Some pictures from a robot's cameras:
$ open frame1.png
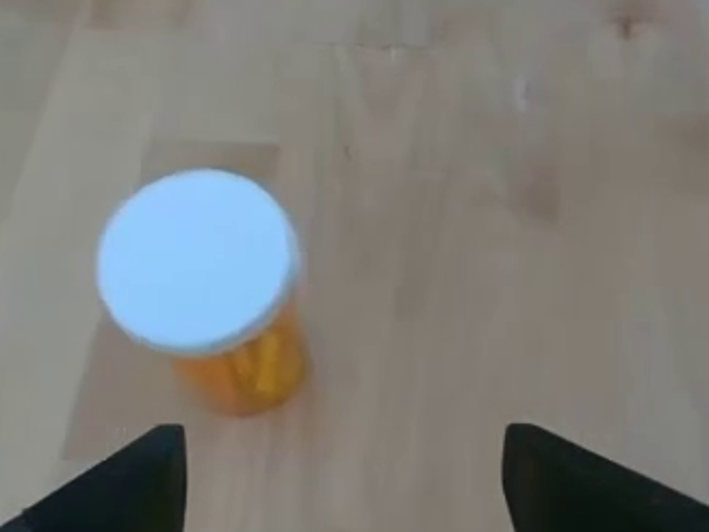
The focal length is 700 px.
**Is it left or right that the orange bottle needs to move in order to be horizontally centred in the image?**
right

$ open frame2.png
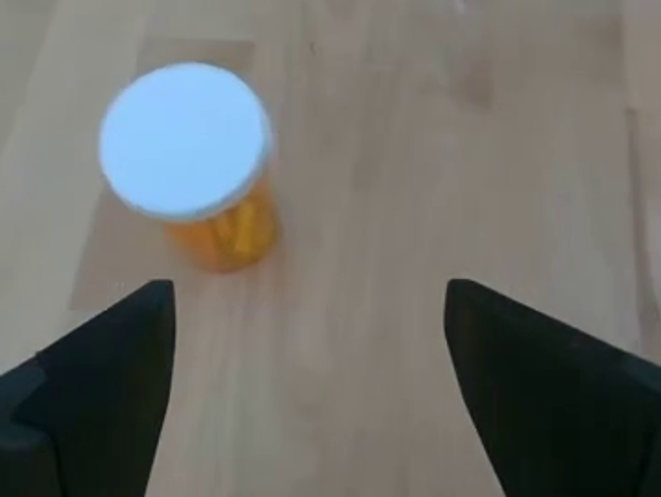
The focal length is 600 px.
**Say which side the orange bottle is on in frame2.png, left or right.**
left

